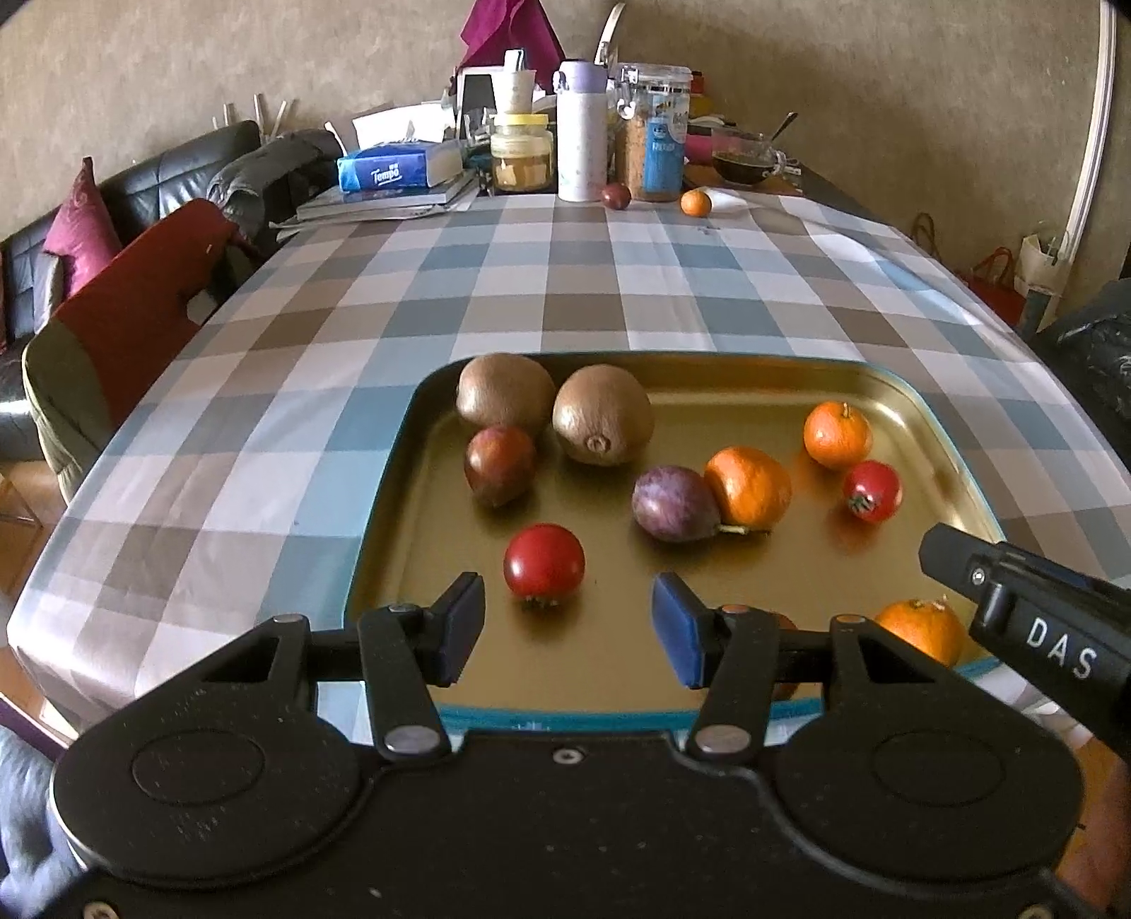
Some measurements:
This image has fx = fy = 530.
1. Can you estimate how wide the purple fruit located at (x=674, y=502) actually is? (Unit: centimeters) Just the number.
4.0
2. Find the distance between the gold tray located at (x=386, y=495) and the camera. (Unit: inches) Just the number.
9.1
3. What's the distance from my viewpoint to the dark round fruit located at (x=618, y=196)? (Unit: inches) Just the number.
23.2
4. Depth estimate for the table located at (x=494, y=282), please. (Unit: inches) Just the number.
17.8
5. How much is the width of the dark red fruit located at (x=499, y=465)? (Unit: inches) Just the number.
1.4
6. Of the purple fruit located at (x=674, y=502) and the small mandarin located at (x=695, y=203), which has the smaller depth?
purple fruit
